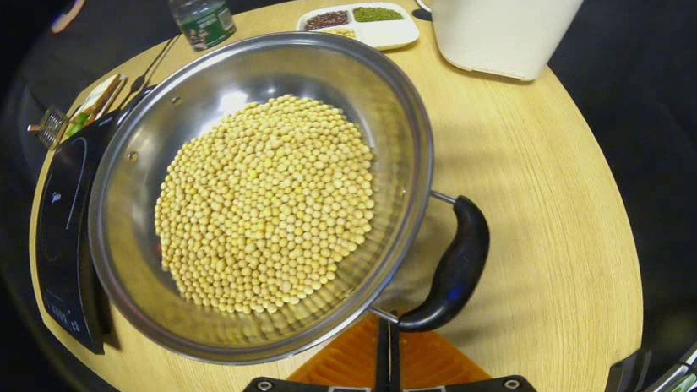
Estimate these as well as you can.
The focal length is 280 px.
Q1. How far away does the pot seen at (259, 200) sit from the point where this was shot? Reply in plain English.
A1. The pot seen at (259, 200) is at a depth of 19.1 cm.

Q2. How far away does the point at (428, 51) sit from the point where this was shot? Reply in plain English.
A2. The point at (428, 51) is at a depth of 27.9 cm.

Q3. How far away does the point at (604, 225) sit from the point where this was shot? Reply in plain English.
A3. The point at (604, 225) is at a depth of 15.9 cm.

Q4. How far away does the point at (449, 354) sit from the point where this was shot? Reply in plain English.
A4. The point at (449, 354) is at a depth of 8.7 cm.

